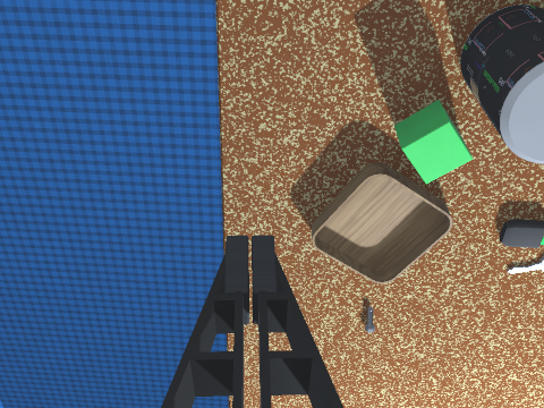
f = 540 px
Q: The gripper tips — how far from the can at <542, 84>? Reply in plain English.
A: Straight-line range from the fingertips to the can at <542, 84>: 24.3 centimeters.
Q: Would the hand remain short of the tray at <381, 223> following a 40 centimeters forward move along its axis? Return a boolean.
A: false
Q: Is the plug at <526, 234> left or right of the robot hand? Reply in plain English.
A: To grasp the plug at <526, 234>, the jaws have to slide right.
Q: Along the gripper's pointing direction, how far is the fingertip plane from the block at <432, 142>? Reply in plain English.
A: Ignoring sideways offset, the block at <432, 142> is ahead of the fingertips along the approach axis by 23.0 centimeters.
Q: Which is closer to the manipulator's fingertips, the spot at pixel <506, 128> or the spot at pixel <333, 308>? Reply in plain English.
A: The fingertips lie closer to one of the spot at pixel <506, 128> and the spot at pixel <333, 308>: the spot at pixel <506, 128>.
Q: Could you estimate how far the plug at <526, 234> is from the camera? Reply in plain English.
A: The image puts the plug at <526, 234> at a depth of 49.8 centimeters.
